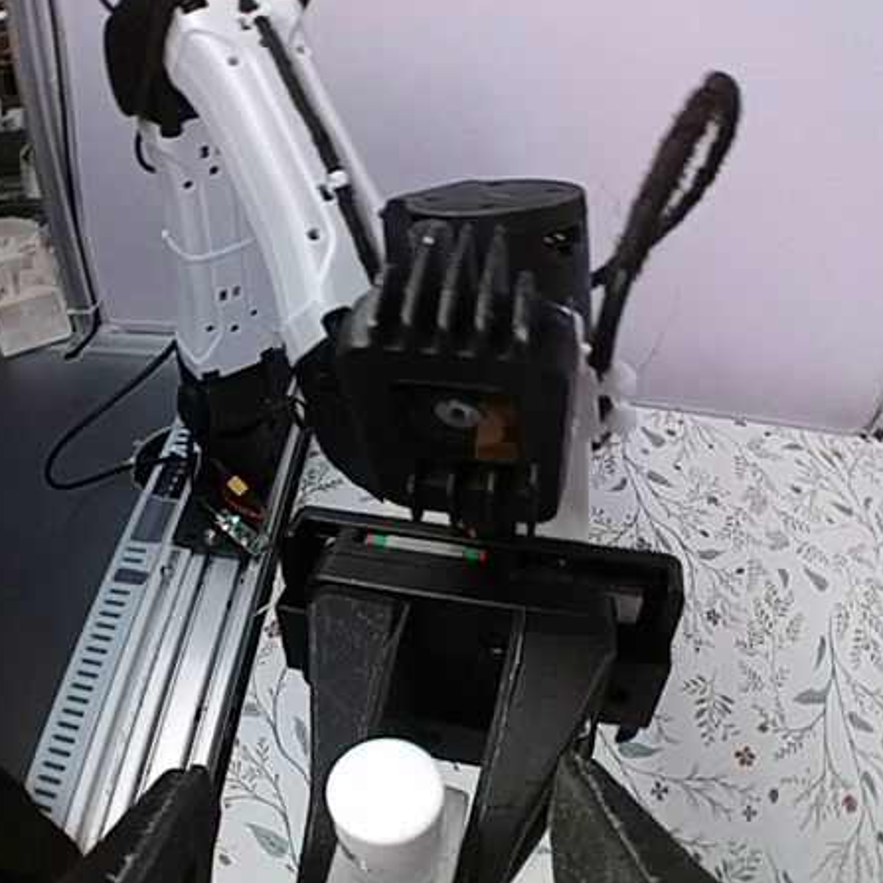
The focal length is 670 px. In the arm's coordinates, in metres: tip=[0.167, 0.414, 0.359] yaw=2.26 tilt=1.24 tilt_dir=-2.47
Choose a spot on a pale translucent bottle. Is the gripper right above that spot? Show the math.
Pale translucent bottle: pixel (392, 804)
Spot straight below the gripper: (379, 799)
Error right in the picture ~ 0.001 m
Error up in the picture ~ -0.006 m
Picture right, in the arm's axes = (cos(yaw), sin(yaw)) = (cos(2.26), sin(2.26)) = (-0.636, 0.772)
Picture up, in the arm's axes = (-sin(yaw), cos(yaw)) = (-0.772, -0.636)
Move = error right * picture right + error up * picture up = 0.001 * (-0.636, 0.772) + (-0.006) * (-0.772, -0.636) = (0.004, 0.005) m
Target = tip + move = (0.167, 0.414) + (0.004, 0.005) = (0.171, 0.419) m
Length of the move = sqrt(0.004**2 + 0.005**2) = 0.006 m
Lined up (within 0.02 m)? 0.006 < 0.02, so yes
